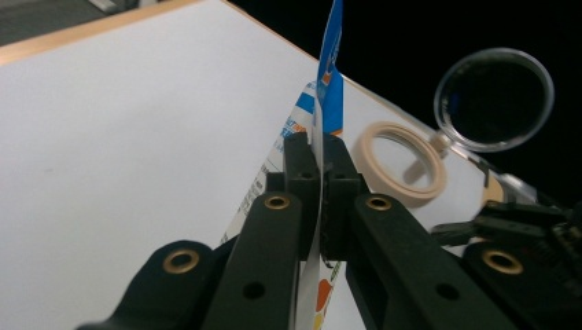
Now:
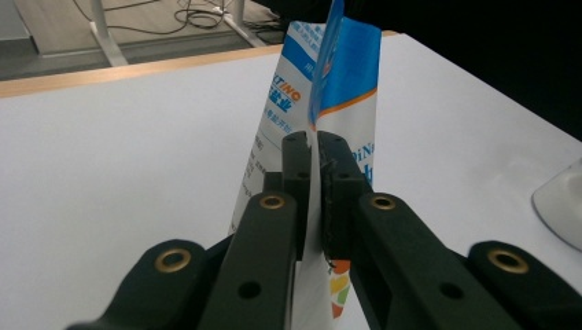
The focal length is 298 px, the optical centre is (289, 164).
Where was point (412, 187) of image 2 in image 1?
[183, 228]
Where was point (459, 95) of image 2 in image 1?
[266, 75]
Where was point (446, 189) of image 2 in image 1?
[227, 214]
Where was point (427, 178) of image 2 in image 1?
[205, 207]
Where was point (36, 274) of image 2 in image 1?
out of view
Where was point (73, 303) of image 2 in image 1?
out of view
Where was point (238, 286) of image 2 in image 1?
on the gripper
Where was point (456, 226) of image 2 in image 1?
hidden
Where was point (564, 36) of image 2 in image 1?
out of view
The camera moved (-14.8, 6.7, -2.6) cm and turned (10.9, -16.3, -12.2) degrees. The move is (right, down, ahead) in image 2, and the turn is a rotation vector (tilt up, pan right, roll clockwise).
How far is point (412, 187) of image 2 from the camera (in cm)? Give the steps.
Same point in image 1: (183, 228)
Lens distortion: small
With the camera's turn undone = (183, 228) rotated by (-10.9, 16.3, 12.2) degrees = (252, 269)
Shift in x = 252 - 412 = -160 px
Pixels from centre = 252 - 289 = -37 px
Depth = (focal length * move right - pixels from centre * move ahead) / shift = (298 * (-14.8) - (-37) * (-2.6)) / (-160) = (-4410.4 - 96.2) / (-160) = -4506.6 / (-160) = 28.2 cm
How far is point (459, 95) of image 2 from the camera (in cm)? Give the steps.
Same point in image 1: (266, 75)
Lens distortion: small
With the camera's turn undone = (266, 75) rotated by (-10.9, 16.3, 12.2) degrees = (364, 139)
Shift in x = 364 - 459 = -95 px
Pixels from centre = 364 - 289 = 75 px
Depth = (focal length * move right - pixels from centre * move ahead) / shift = (298 * (-14.8) - 75 * (-2.6)) / (-95) = (-4410.4 - (-195)) / (-95) = -4215.4 / (-95) = 44.4 cm
